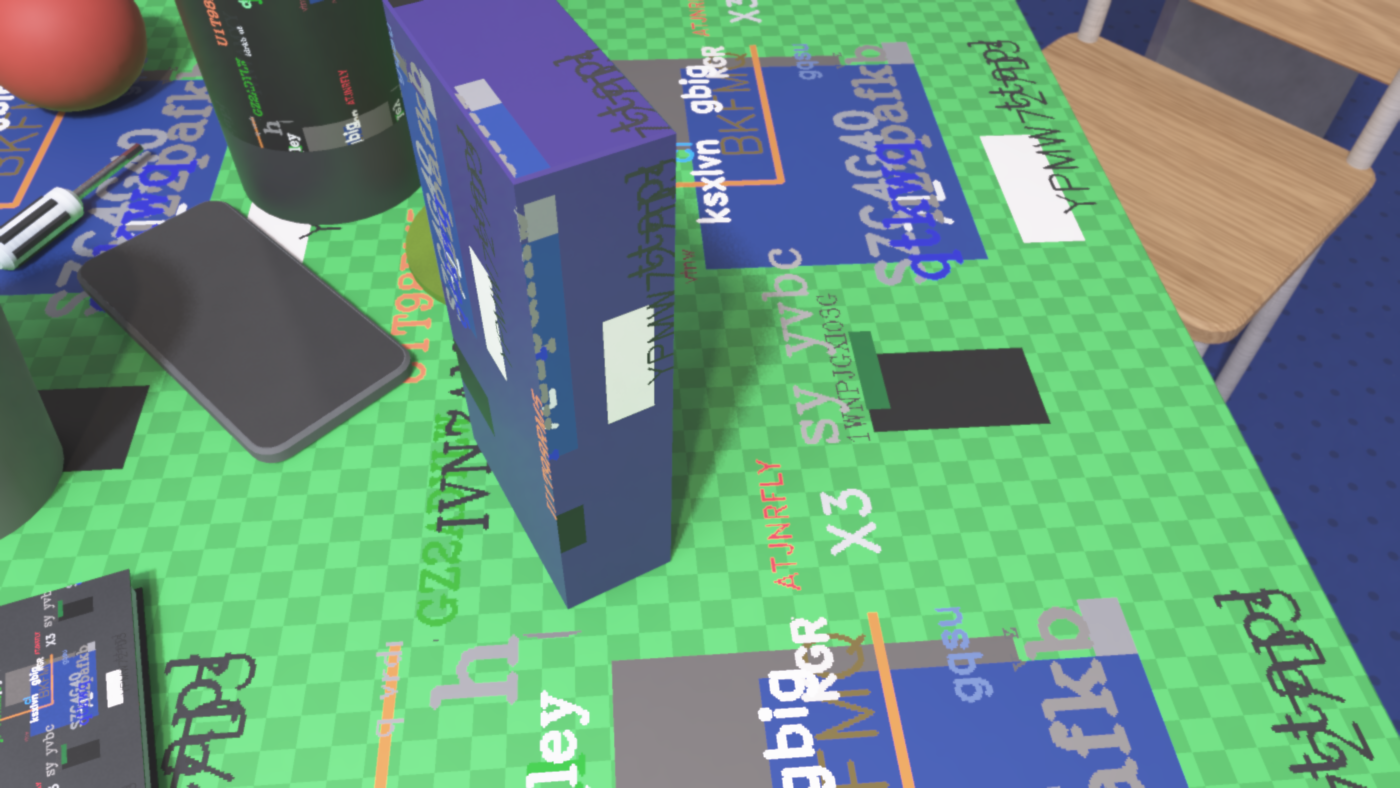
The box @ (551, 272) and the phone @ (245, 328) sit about 23.2 centimeters from each other.
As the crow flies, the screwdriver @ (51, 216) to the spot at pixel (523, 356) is 30.4 centimeters.
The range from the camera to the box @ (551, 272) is 25.0 centimeters.
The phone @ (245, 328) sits 43.1 centimeters from the camera.
